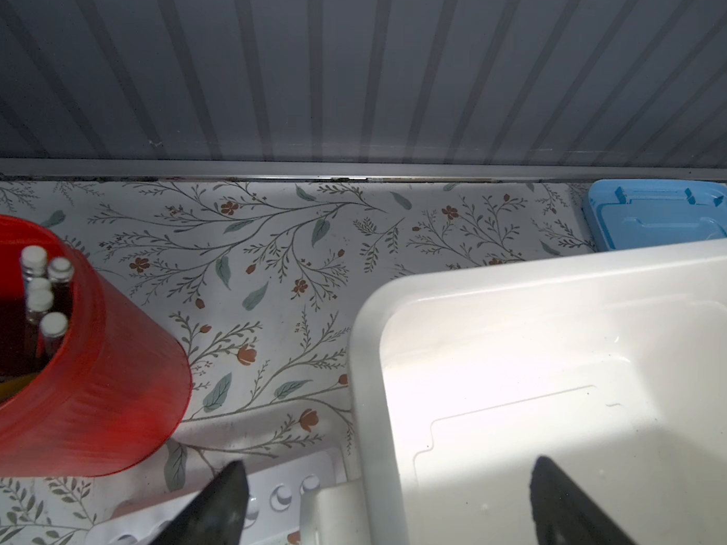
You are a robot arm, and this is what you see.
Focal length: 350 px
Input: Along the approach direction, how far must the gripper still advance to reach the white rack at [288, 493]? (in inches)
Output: 3.2 inches
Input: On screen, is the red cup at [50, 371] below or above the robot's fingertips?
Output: Above
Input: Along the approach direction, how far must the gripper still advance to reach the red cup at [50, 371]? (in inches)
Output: 1.9 inches
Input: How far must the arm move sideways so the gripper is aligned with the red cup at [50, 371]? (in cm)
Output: Left by 13.2 centimeters
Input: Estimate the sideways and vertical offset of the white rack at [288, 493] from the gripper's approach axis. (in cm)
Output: Left by 6.2 centimeters, down by 12.5 centimeters
